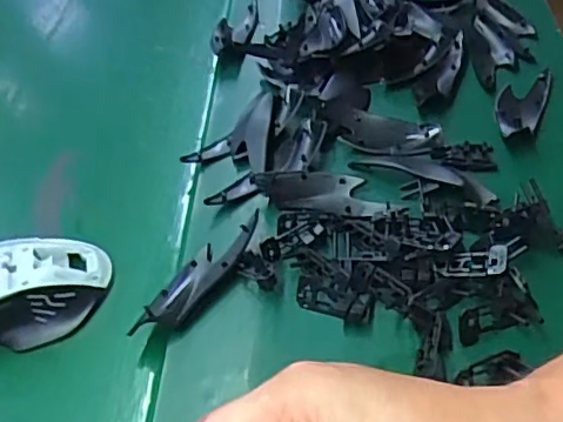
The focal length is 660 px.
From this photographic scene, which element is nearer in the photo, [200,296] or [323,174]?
[200,296]

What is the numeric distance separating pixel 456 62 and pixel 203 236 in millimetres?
246

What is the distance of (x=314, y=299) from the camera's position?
1.260 ft

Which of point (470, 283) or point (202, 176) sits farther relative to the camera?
point (202, 176)

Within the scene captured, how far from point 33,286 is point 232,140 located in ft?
0.568

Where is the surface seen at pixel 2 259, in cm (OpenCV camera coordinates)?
(-16.6, 2.9, 40.6)

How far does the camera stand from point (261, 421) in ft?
0.697

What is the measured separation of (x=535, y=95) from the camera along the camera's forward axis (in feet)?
1.624

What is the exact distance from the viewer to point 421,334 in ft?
1.182

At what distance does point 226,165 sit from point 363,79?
134mm

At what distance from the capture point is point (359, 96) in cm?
50.4

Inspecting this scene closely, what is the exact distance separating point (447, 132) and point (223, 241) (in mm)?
174

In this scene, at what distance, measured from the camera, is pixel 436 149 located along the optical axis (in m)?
0.461

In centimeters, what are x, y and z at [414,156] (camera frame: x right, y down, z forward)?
(9.3, -3.8, 45.9)

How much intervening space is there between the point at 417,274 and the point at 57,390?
0.213 metres

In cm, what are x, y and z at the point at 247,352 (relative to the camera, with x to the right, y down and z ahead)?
(-1.9, 7.8, 36.9)

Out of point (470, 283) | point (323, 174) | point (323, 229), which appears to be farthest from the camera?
point (323, 174)

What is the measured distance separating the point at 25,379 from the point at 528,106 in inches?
15.18

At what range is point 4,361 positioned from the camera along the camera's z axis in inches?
15.60

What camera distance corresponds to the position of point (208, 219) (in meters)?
0.445

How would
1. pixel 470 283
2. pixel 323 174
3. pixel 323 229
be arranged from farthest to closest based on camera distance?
pixel 323 174 > pixel 323 229 > pixel 470 283

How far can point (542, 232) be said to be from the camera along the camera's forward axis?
0.393 metres

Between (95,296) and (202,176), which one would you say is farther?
(202,176)
